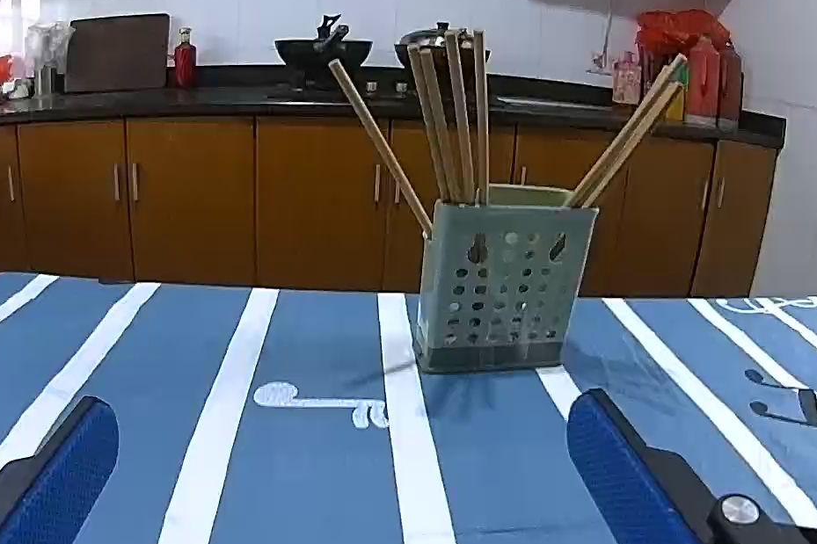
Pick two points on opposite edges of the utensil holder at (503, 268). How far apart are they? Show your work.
Real span ≈ 15.5 cm
Opposite edges: (492, 369), (517, 186)
Apparent span = √((517 − 492)² + (369 − 186)²) = 185 px
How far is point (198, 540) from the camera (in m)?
0.250
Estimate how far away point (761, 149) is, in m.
1.573
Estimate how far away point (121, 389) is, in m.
0.379
